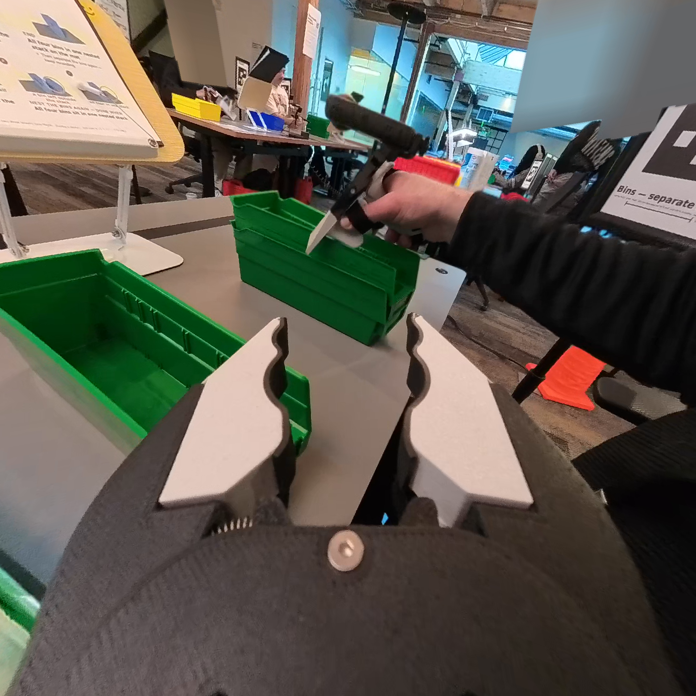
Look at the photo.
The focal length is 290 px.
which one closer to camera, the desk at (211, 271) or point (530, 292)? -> Point (530, 292)
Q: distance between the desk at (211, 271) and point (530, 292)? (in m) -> About 0.499 meters
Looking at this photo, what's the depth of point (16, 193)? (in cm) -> About 148.8 centimeters
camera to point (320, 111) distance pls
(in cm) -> About 475.8 centimeters
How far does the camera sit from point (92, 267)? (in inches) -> About 12.1 inches
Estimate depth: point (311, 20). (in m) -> About 3.528 meters
